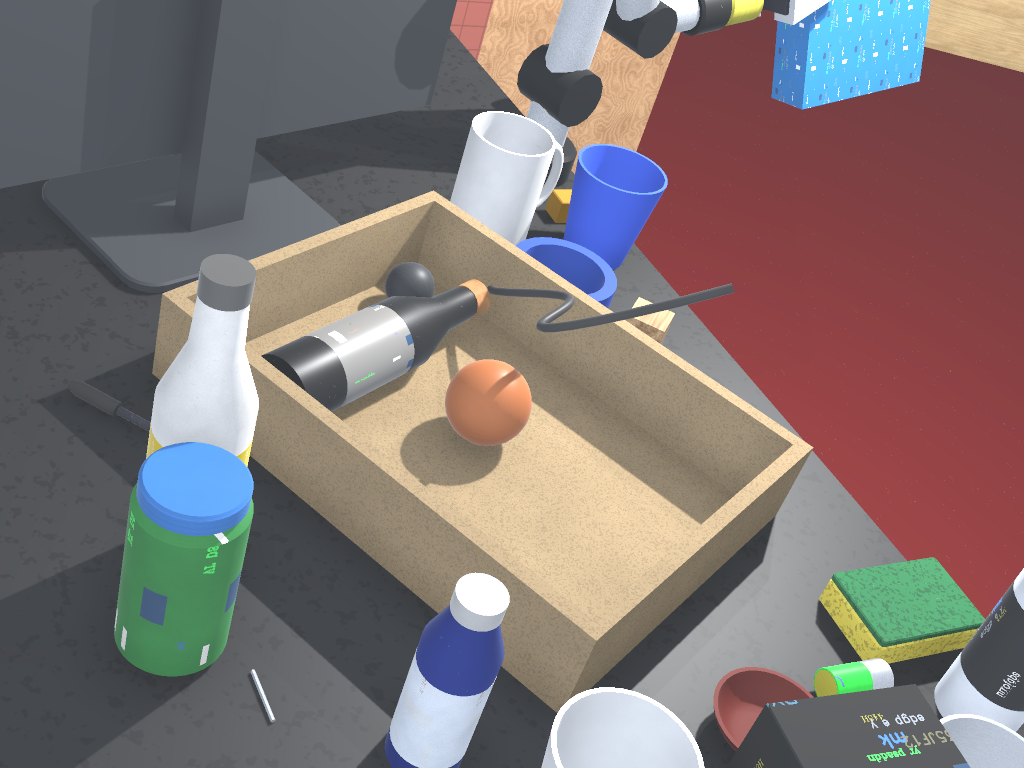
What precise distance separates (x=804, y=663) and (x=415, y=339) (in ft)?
1.24

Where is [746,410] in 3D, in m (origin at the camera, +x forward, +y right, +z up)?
(1.005, 0.183, -0.021)

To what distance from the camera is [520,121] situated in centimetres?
121.1

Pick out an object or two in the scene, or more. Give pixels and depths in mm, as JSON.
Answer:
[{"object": "monitor", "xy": [198, 107], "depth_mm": 1039}, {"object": "cup", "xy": [608, 207], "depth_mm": 1200}]

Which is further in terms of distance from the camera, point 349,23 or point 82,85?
point 349,23

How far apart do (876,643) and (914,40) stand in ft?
3.17

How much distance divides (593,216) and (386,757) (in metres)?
0.61

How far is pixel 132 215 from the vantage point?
43.26 inches

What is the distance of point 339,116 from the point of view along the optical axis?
1.19 metres

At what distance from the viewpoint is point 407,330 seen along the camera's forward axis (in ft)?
3.27

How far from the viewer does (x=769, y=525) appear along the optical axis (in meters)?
1.02

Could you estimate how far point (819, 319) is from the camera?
271.0 centimetres

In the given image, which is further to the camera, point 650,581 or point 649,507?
point 649,507

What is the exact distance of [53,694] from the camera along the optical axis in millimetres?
736

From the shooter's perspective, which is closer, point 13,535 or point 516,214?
point 13,535

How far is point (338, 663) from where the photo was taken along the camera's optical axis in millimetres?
806

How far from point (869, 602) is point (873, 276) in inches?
82.72

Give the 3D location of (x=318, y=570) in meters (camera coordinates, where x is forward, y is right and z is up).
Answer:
(0.861, -0.129, -0.125)
